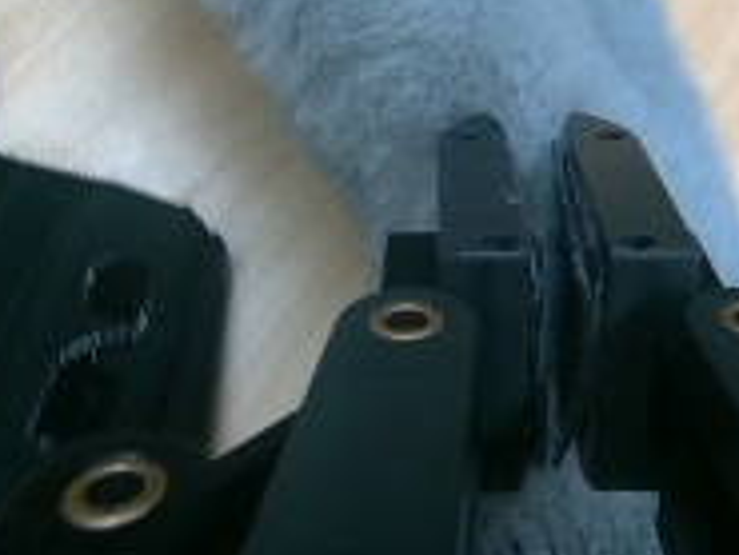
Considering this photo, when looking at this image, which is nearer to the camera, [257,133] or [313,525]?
[313,525]

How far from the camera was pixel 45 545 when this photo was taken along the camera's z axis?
0.059m

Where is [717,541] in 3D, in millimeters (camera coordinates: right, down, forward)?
(28, 21, 69)

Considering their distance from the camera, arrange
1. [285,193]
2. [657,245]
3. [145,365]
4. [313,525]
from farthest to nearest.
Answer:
1. [285,193]
2. [145,365]
3. [657,245]
4. [313,525]

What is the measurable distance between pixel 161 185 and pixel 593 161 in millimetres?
92

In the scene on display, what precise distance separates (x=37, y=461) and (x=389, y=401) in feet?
0.286

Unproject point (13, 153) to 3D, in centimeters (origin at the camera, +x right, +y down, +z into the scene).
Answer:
(-6.5, -2.3, 16.6)

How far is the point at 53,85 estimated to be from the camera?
0.171 metres

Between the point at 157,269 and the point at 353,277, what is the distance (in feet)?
0.114

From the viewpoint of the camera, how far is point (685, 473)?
0.244ft

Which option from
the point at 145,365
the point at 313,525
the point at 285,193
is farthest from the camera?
the point at 285,193

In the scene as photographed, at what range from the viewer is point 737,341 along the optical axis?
6.9 centimetres

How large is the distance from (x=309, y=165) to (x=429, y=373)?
0.103 m

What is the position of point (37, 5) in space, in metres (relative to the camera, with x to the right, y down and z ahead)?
(-0.065, -0.054, 0.176)

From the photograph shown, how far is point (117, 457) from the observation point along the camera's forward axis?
6.7 cm

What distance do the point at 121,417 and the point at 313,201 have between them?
52mm

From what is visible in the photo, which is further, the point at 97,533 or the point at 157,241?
the point at 157,241

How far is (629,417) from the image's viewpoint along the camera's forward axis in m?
0.084

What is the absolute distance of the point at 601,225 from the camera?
3.37 inches

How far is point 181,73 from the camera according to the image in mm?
173

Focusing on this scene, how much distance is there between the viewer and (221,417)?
0.153 metres

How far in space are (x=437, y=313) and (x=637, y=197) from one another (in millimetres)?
28

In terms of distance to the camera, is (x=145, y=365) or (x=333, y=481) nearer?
(x=333, y=481)
